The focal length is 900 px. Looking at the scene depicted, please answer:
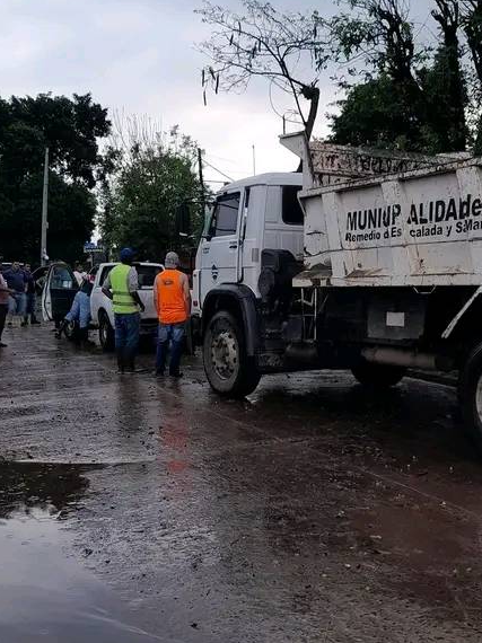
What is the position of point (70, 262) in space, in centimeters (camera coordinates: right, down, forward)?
(-936, -326, 4972)

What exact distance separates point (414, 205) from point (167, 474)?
2966mm

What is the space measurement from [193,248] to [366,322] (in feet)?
21.2

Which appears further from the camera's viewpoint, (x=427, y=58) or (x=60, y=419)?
(x=427, y=58)

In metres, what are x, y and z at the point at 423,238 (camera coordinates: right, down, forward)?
(1.50, -0.68, 7.31)

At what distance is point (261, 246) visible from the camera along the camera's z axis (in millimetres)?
9771

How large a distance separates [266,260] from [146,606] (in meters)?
5.94

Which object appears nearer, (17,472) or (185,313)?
(17,472)

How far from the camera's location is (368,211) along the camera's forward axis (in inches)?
314

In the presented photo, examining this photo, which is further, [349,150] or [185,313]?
[185,313]

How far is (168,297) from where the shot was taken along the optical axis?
39.3 feet

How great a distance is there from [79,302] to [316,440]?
10836 millimetres

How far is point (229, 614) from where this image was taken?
4063 millimetres

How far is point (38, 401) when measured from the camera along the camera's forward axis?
10.3 m

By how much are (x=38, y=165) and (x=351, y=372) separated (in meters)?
42.0

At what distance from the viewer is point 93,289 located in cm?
1804

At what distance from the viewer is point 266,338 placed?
31.3ft

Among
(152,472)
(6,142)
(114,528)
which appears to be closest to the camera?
(114,528)

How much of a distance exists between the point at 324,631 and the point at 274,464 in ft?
10.3

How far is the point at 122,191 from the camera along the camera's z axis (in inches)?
1696

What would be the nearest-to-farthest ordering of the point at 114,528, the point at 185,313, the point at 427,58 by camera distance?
1. the point at 114,528
2. the point at 185,313
3. the point at 427,58

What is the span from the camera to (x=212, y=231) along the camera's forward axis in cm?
1070

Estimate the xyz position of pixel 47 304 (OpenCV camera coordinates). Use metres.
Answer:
(-5.00, -0.46, 23.48)
